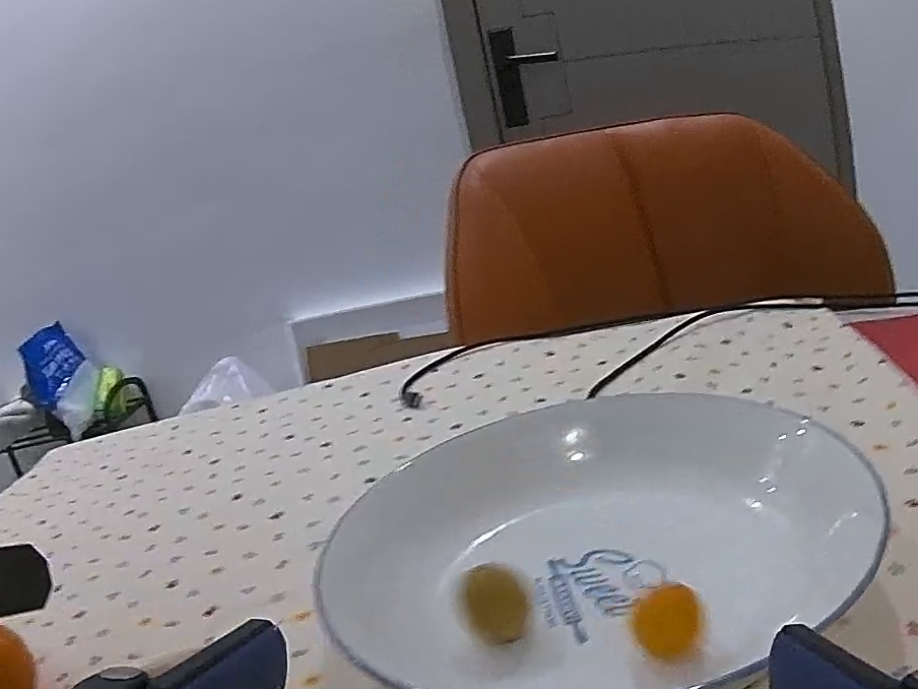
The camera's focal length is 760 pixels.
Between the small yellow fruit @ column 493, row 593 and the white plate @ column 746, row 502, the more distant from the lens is the white plate.
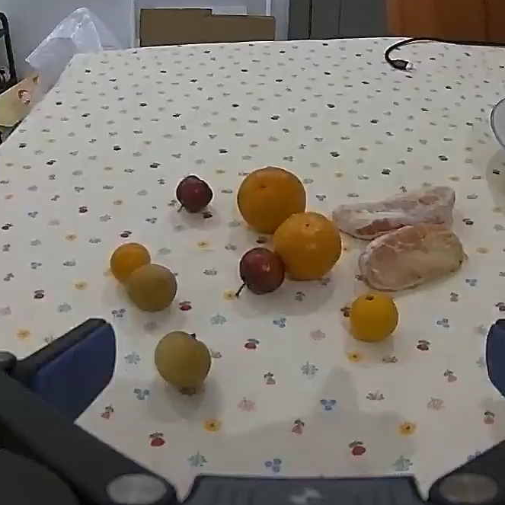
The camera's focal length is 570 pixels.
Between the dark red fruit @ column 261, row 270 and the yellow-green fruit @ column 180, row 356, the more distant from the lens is the dark red fruit.
